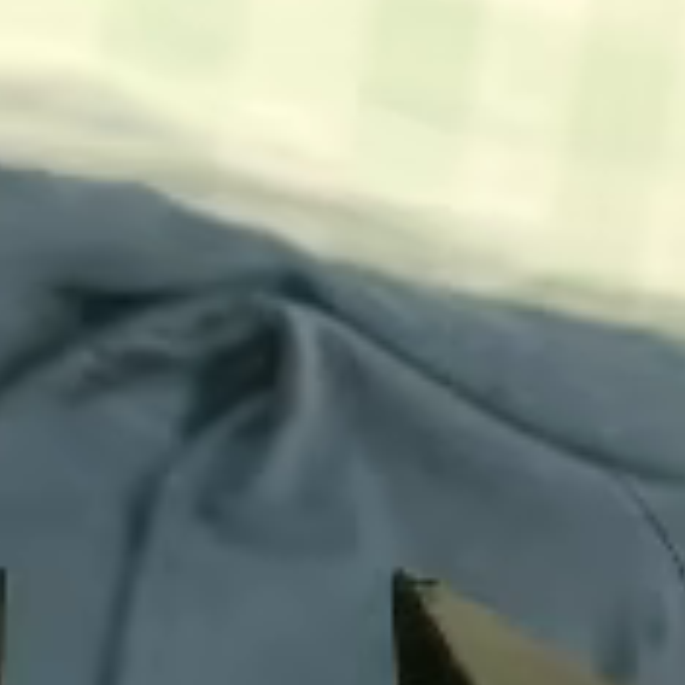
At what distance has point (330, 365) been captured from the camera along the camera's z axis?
39.7cm

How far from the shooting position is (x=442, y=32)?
1.328 feet

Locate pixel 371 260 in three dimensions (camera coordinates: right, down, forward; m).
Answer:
(0.008, -0.023, 0.401)

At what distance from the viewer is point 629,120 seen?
44.7 centimetres

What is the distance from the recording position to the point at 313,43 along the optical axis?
1.254 feet

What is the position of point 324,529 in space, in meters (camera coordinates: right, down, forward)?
(-0.005, 0.054, 0.401)

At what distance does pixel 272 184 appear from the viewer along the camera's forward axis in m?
0.381

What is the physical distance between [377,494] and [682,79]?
16.6 cm

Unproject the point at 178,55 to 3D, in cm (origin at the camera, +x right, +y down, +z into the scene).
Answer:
(-4.2, -7.3, 36.1)

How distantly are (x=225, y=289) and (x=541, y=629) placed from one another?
0.526 ft

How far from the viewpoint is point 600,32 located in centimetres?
43.6

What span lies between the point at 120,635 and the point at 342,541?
0.237 feet

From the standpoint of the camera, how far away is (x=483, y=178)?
41.9 centimetres

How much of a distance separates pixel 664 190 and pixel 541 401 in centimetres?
8.0

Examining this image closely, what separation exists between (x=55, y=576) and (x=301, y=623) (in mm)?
78

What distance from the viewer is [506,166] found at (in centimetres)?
42.3

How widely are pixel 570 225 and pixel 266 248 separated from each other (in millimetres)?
108

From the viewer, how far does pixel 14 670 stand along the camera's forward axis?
0.354 meters
